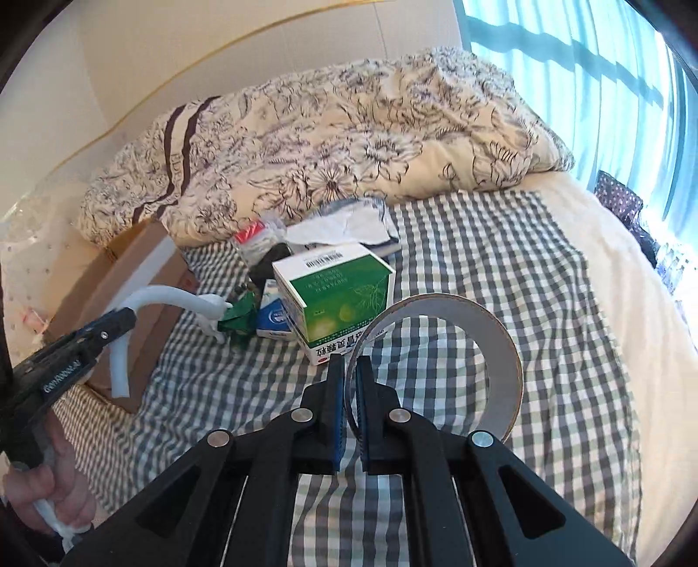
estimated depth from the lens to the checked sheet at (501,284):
271 mm
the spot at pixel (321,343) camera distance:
236 mm
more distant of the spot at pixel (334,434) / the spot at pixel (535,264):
the spot at pixel (535,264)
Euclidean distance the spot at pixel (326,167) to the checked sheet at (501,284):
337 mm
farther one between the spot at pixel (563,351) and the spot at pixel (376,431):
the spot at pixel (563,351)
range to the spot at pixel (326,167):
432 mm
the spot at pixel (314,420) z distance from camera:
79 mm
